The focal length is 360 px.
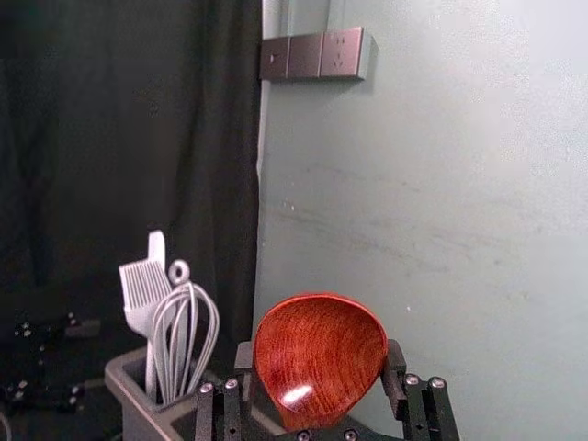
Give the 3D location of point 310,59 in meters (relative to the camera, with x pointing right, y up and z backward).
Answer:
(0.034, 0.332, -0.737)

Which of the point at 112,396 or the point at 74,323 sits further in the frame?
the point at 112,396

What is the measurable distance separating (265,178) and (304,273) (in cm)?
25.8

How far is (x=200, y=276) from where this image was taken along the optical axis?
950 mm

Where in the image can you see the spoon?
(320,355)

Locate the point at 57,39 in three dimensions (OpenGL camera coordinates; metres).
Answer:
(-0.414, 0.320, -0.628)

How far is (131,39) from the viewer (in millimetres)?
695

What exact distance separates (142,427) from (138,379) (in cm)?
5.8

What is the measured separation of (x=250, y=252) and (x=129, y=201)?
31.2 centimetres

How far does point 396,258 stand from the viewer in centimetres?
72.6

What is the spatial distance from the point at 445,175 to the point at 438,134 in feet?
0.245

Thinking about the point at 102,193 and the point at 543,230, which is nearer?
the point at 543,230

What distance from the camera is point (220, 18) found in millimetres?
781

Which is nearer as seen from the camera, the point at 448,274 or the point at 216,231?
the point at 448,274

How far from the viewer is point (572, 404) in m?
0.569

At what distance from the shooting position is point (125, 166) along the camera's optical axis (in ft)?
2.506

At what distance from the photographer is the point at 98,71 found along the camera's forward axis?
680mm

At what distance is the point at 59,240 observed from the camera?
0.730m
